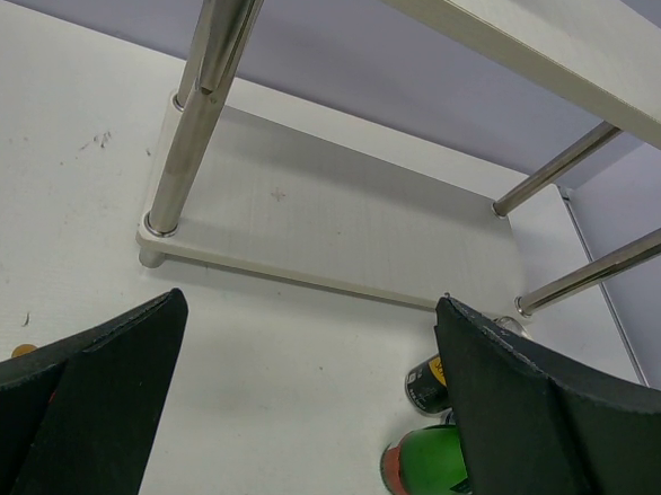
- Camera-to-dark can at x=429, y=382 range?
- 18.8 inches
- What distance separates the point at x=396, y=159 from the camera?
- 28.2 inches
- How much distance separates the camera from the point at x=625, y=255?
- 18.5 inches
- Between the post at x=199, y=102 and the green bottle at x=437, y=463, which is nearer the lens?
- the post
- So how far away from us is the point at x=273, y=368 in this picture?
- 17.7 inches
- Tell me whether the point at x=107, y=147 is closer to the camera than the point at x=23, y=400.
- no
